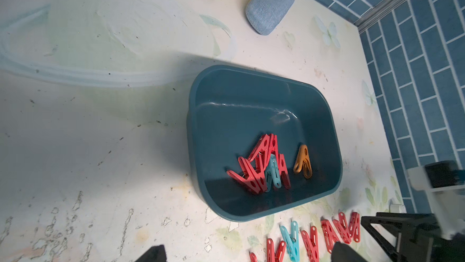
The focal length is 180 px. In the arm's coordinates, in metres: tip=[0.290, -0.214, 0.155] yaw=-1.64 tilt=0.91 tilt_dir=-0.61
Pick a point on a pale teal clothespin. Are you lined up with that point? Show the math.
Pale teal clothespin: at (291, 239)
Where the gripper would land if lowered straight down: (181, 220)
Gap right in the image ≈ 0.174 m
Gap up in the image ≈ -0.036 m
Image right, in the arm's axes = (cos(yaw), sin(yaw)) = (cos(-1.64), sin(-1.64)) = (-0.069, -0.998)
Image up, in the arm's axes = (-sin(yaw), cos(yaw)) = (0.998, -0.069)
Move = gap right · image right + gap up · image up = 0.174 · (-0.069, -0.998) + (-0.036) · (0.998, -0.069) = (-0.048, -0.171) m
New position = tip + move = (0.290, -0.214) + (-0.048, -0.171) = (0.242, -0.385) m
Distance to move = √((-0.048)² + (-0.171)²) = 0.178 m
Lined up (within 0.02 m)? 0.178 ≥ 0.02, so no
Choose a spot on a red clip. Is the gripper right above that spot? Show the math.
Red clip: at (274, 259)
Where the gripper would land if lowered straight down: (181, 220)
Gap right in the image ≈ 0.132 m
Gap up in the image ≈ -0.056 m
Image right, in the arm's axes = (cos(yaw), sin(yaw)) = (cos(-1.64), sin(-1.64)) = (-0.069, -0.998)
Image up, in the arm's axes = (-sin(yaw), cos(yaw)) = (0.998, -0.069)
Move = gap right · image right + gap up · image up = 0.132 · (-0.069, -0.998) + (-0.056) · (0.998, -0.069) = (-0.065, -0.128) m
New position = tip + move = (0.290, -0.214) + (-0.065, -0.128) = (0.225, -0.342) m
Distance to move = √((-0.065)² + (-0.128)²) = 0.144 m
Lined up (within 0.02 m)? 0.144 ≥ 0.02, so no
